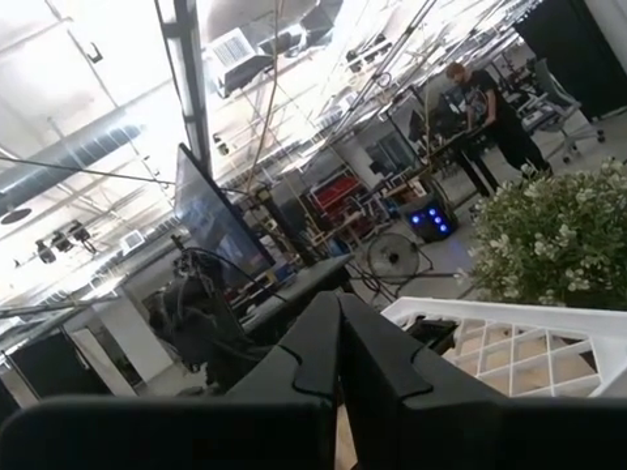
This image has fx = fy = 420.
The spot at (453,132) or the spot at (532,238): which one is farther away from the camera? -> spot at (453,132)
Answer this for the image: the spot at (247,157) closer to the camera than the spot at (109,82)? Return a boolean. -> false
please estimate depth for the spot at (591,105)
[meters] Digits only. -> 4.27
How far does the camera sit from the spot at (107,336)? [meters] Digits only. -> 4.01
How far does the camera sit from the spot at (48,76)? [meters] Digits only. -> 2.75
